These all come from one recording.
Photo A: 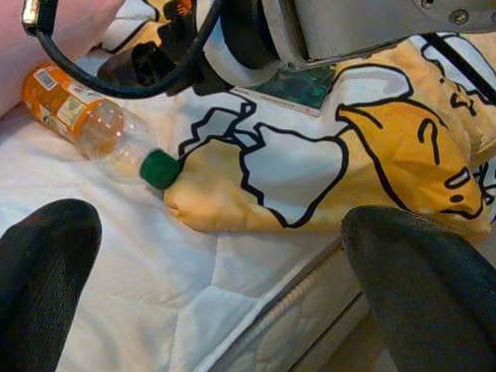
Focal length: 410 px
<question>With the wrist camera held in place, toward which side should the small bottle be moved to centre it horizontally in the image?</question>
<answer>right</answer>
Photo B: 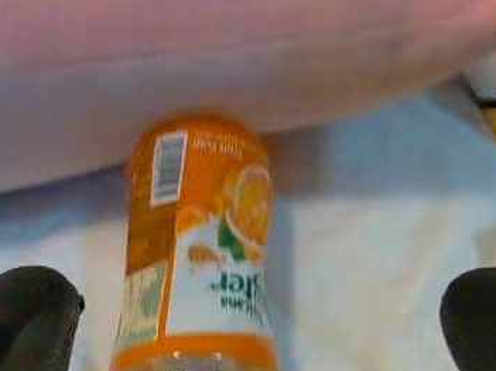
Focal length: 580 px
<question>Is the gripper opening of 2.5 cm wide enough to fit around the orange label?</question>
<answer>no</answer>
